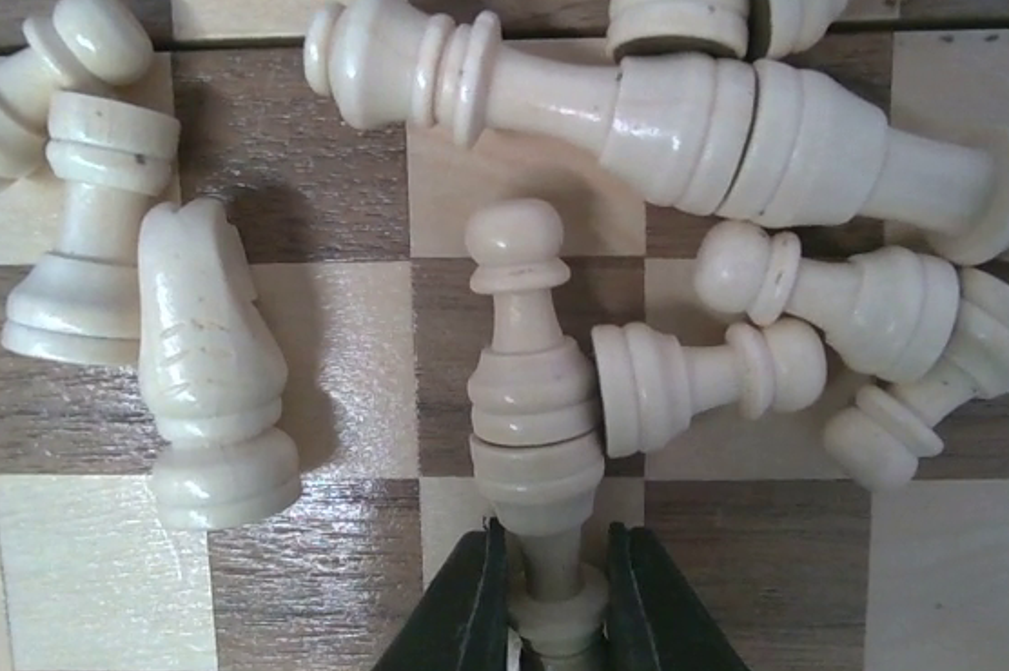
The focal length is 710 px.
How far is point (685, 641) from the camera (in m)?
0.062
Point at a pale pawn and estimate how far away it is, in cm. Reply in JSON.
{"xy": [1004, 345], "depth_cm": 7.8}
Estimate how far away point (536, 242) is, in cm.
8.0
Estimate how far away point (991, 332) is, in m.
0.078
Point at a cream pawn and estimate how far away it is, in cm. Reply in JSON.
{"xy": [882, 307], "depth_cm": 7.8}
